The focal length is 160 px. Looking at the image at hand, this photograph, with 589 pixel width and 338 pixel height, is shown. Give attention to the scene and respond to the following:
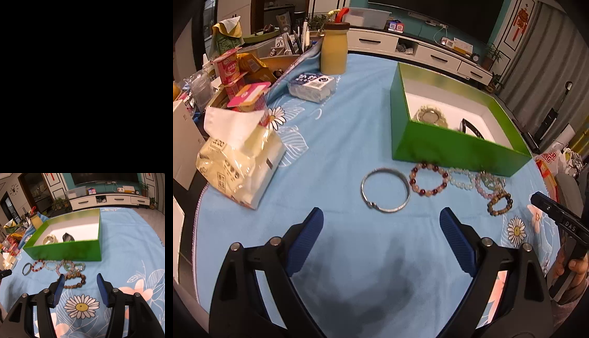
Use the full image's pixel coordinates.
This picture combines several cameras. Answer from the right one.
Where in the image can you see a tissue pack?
(241, 161)

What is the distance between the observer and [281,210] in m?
0.152

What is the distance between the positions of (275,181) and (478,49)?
2.647 m

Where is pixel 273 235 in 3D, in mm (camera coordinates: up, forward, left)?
(-78, 134, 119)

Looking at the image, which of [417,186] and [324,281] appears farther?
[417,186]

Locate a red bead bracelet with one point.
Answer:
[428, 179]

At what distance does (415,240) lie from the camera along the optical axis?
0.167 metres

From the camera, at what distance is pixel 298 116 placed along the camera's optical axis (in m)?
0.237

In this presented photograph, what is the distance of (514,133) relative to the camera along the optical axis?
0.257 m

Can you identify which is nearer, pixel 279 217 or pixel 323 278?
pixel 323 278

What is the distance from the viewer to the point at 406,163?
227 mm

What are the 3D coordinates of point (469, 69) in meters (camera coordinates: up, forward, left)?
(1.256, 1.596, -1.170)

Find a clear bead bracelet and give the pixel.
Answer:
(461, 178)

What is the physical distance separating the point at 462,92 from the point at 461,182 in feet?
0.787

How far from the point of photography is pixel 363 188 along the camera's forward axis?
0.627 feet

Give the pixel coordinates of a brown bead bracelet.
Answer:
[500, 203]

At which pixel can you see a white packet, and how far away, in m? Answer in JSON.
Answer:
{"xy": [312, 87], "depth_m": 0.246}

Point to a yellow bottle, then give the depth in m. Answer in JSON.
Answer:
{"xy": [333, 52], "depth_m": 0.297}

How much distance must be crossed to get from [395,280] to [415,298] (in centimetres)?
3.3

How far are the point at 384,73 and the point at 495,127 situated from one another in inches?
12.95

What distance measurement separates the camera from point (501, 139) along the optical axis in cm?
29.9

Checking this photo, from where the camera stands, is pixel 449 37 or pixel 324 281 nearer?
pixel 324 281

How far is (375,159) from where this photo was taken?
219 millimetres
